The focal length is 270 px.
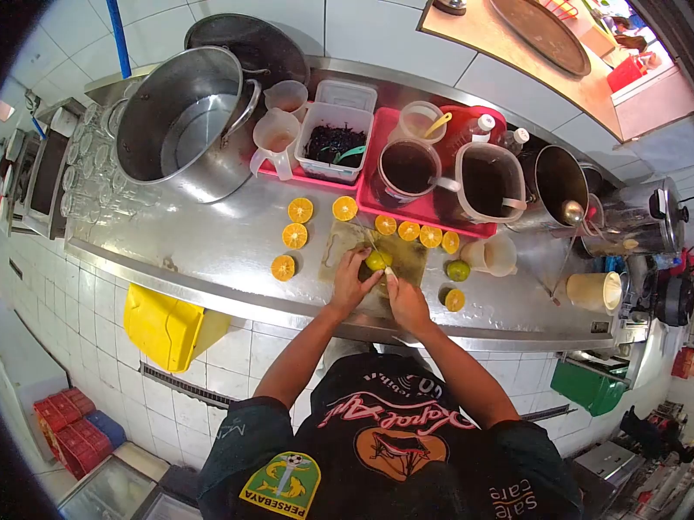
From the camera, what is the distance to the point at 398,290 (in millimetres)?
549

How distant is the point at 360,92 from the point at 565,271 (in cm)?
82.8

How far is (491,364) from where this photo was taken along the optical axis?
147.3 cm

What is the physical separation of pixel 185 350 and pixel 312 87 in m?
1.004

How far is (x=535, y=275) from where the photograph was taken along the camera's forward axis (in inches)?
25.78

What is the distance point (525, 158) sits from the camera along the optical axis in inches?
21.20

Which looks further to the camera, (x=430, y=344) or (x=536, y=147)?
(x=536, y=147)

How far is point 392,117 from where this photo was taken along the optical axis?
1.882 ft

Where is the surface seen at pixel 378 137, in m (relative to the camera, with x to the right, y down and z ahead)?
(0.069, -0.287, 0.577)

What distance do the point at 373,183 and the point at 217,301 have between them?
484 millimetres

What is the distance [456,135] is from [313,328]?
0.525 metres

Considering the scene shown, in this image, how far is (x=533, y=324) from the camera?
25.63 inches

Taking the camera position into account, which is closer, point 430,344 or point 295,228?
point 430,344

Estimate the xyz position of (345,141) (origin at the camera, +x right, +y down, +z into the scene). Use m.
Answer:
(-0.009, -0.276, 0.582)

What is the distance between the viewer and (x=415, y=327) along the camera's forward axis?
1.583ft

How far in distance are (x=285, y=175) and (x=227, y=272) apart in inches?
11.22

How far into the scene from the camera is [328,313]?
550 millimetres

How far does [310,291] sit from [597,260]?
0.980 m

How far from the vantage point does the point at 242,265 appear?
623mm

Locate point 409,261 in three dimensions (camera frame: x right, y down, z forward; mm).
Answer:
(148, 3, 623)

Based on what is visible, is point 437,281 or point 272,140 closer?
point 272,140
